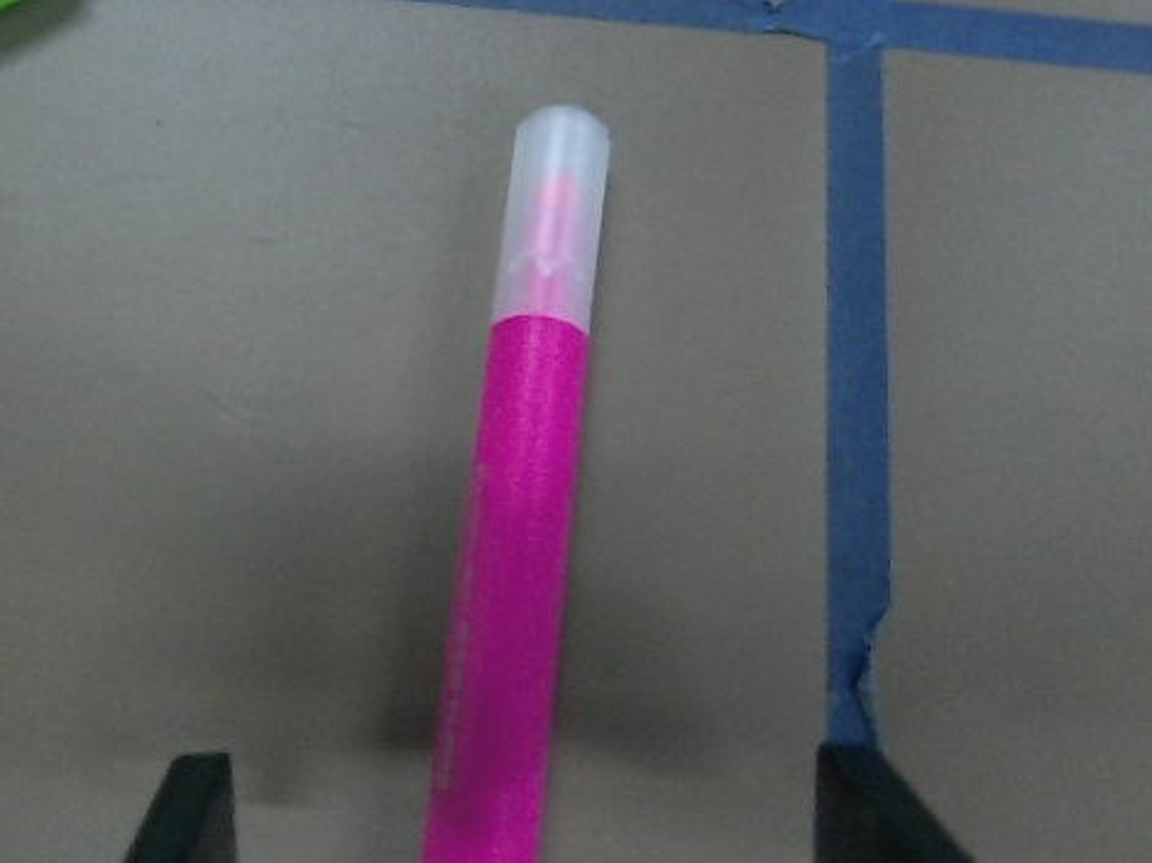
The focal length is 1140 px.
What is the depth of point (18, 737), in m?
0.166
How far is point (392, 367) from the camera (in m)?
0.183
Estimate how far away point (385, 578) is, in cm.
17.4
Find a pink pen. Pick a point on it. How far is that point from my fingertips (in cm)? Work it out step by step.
Where the fingertips would meet: pixel (519, 793), depth ~ 16.0 cm
Pink pen: pixel (505, 641), depth ~ 16.1 cm
Forward = object depth - fingertip depth = 16.1 - 16.0 = 0.1 cm
Right of the fingertips ~ -0.2 cm
Down from the fingertips ~ -2.1 cm
Straight-line distance = sqrt(forward**2 + right**2 + down**2) = sqrt(0.1**2 + (-0.2)**2 + (-2.1)**2) = 2.1 cm
